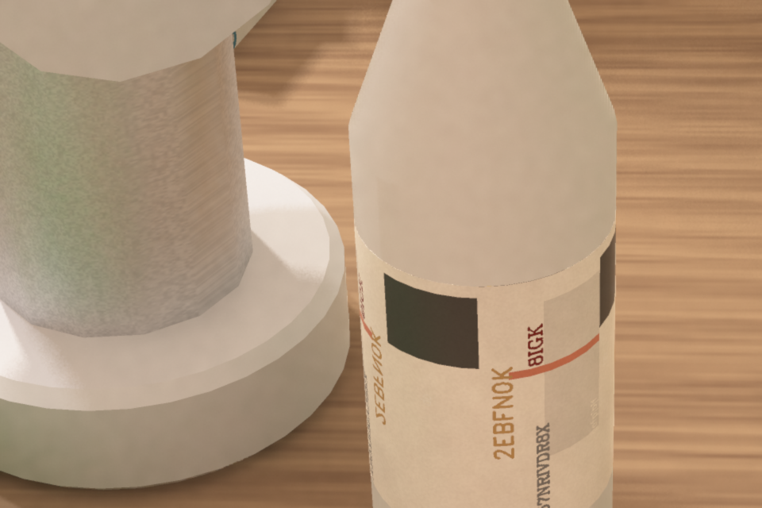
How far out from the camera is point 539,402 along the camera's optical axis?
55.1 cm

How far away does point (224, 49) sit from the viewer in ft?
2.08

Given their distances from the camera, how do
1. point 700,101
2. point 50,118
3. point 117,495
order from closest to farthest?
point 50,118 → point 117,495 → point 700,101

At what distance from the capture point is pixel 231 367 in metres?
0.64

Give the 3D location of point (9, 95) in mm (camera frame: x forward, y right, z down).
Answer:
(614, -94, -40)

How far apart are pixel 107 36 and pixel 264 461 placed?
140mm

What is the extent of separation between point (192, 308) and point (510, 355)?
0.462 ft

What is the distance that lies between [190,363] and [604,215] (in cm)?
15.0

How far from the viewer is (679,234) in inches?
29.11

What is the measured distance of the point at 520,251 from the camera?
52.5cm

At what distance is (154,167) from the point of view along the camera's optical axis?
0.63 m

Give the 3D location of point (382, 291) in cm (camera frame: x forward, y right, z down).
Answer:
(54.4, 0.0, 0.8)

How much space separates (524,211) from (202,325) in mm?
160

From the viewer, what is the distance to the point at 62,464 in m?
0.65

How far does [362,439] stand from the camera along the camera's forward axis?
0.67 m

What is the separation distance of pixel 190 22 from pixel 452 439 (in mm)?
122

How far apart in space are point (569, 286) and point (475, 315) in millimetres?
22

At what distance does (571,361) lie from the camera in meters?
0.55

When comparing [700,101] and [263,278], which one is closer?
[263,278]

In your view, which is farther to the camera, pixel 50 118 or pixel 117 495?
pixel 117 495

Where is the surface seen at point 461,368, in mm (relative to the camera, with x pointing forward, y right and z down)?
(543, 18, 26)

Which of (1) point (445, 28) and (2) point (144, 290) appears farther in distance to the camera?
(2) point (144, 290)

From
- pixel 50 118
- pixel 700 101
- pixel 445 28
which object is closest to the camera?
pixel 445 28
